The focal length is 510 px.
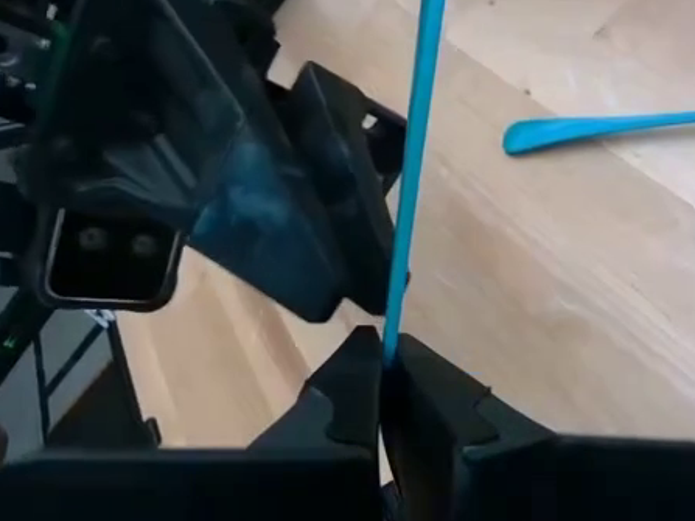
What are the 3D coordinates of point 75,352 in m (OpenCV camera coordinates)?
(-1.221, 0.411, 2.223)

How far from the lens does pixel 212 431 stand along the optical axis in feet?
1.333

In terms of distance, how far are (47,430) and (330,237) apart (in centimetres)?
258.2

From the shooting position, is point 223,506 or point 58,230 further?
point 58,230

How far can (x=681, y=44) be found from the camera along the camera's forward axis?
27.2cm

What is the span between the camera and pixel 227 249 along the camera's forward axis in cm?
10.1

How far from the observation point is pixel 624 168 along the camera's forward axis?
0.273 meters

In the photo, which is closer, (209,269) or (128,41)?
(128,41)

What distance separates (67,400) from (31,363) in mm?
475

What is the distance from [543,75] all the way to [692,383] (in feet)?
0.638

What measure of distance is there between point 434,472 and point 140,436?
0.455 meters

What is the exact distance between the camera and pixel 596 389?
25.3cm

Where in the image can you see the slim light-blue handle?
(414, 160)

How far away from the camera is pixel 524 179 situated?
0.305 meters

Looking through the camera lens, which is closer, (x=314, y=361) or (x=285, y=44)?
(x=314, y=361)

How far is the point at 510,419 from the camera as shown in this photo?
65 millimetres

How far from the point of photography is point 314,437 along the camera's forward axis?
0.060 metres

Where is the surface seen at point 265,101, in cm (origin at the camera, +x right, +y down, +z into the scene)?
(-1.7, -3.3, 10.4)
